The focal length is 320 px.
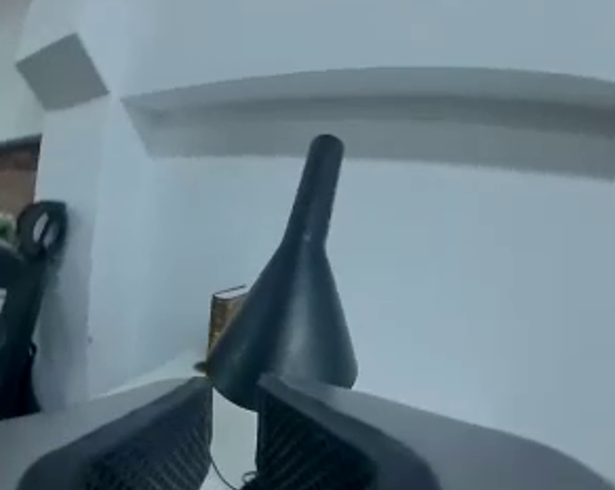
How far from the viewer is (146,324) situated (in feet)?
3.153

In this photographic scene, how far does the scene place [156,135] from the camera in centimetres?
92.6

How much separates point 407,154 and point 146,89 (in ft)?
2.330

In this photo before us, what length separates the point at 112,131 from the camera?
30.47 inches

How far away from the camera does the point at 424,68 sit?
56.6 centimetres

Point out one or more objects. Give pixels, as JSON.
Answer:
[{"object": "lamp", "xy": [295, 299]}]

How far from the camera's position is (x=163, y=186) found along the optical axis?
925mm

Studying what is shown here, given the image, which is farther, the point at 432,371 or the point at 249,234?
the point at 249,234

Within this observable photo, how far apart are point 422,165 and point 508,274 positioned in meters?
0.311

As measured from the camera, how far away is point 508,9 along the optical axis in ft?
1.662

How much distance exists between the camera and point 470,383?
2.337 ft

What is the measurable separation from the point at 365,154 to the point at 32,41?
1.095 meters

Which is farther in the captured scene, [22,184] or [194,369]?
[22,184]

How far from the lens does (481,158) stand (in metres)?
0.687

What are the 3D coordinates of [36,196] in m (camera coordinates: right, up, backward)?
(-0.939, 0.160, -0.857)

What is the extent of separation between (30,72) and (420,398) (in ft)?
4.957

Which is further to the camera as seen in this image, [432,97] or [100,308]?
[100,308]

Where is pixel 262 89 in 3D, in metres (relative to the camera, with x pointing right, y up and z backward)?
(-0.103, 0.387, -0.731)
